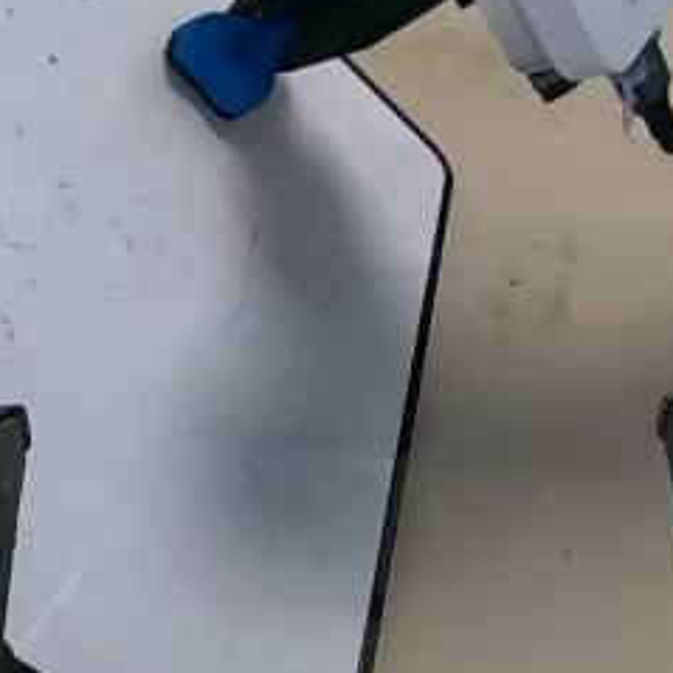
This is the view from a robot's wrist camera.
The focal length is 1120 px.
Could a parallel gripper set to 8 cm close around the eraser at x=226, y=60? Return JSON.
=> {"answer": true}
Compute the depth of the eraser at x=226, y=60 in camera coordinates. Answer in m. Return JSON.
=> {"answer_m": 0.336}
